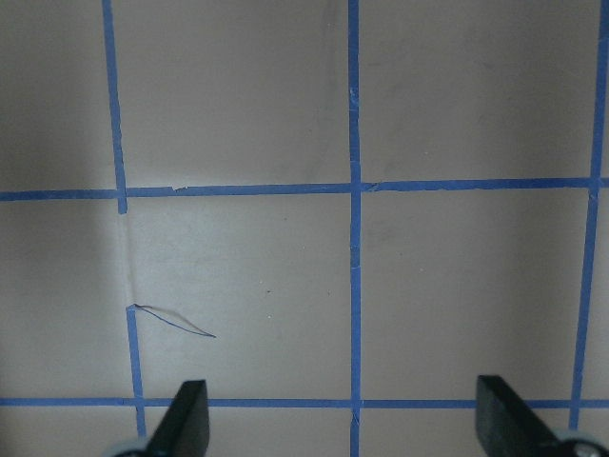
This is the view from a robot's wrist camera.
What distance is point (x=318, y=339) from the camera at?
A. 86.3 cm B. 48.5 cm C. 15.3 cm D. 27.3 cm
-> B.
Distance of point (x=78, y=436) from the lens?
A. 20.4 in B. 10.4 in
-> A.
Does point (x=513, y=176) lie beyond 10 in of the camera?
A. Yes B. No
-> A.
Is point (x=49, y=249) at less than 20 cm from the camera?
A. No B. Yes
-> A.
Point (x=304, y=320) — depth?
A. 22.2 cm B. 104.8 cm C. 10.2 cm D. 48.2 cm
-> D.
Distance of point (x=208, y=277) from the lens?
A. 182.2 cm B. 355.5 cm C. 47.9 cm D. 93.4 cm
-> C.
